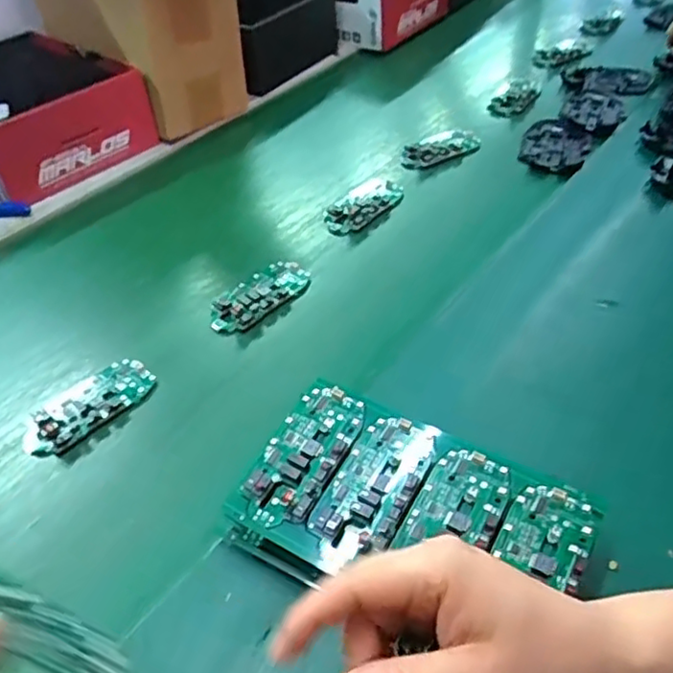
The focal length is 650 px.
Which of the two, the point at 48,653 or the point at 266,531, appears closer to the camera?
the point at 48,653

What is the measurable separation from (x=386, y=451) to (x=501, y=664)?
0.165m

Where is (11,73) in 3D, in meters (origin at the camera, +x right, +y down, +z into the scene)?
(-0.387, -0.314, 0.781)

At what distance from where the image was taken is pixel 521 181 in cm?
71.4

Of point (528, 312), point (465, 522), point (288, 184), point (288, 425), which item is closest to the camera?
point (465, 522)

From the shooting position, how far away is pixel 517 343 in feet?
1.903

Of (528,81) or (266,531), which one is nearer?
(266,531)

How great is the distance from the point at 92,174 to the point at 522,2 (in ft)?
2.707

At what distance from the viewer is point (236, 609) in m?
0.377

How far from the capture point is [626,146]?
710 millimetres

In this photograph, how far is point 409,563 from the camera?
0.260 meters

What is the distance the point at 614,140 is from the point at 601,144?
0.55 inches

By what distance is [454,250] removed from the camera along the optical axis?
2.023 ft

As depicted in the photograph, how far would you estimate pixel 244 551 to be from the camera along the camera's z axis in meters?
0.394

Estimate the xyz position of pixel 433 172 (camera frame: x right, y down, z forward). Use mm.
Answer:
(110, -185, 737)

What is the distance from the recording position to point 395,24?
0.922m

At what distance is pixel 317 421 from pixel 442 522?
0.101 meters

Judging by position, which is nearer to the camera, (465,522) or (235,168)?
(465,522)

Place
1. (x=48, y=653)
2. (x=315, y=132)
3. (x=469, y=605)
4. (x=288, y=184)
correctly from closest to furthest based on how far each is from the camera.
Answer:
(x=469, y=605)
(x=48, y=653)
(x=288, y=184)
(x=315, y=132)

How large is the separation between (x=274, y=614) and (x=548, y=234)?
417 mm

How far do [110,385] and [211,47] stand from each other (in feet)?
1.424

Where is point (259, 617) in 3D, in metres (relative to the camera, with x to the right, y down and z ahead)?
(-0.043, 0.159, 0.369)

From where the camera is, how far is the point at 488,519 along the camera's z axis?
0.363 meters
